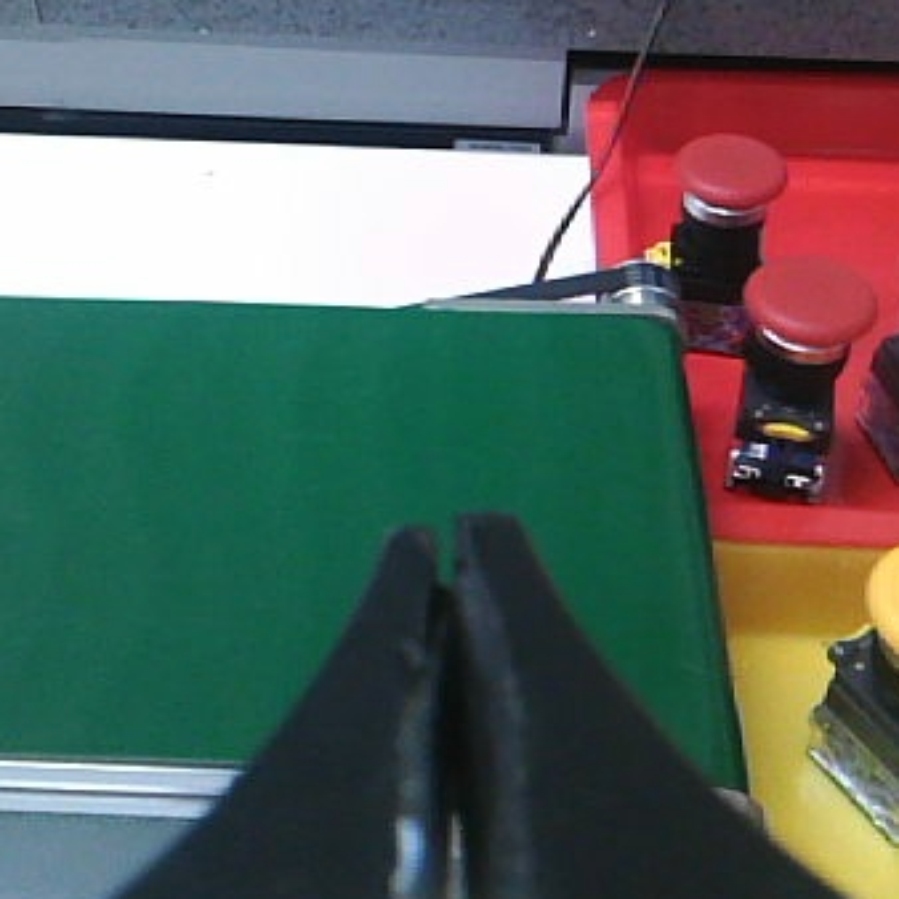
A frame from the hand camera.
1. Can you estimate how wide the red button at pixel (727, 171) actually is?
About 3.5 cm
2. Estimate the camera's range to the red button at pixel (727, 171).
About 43.5 cm
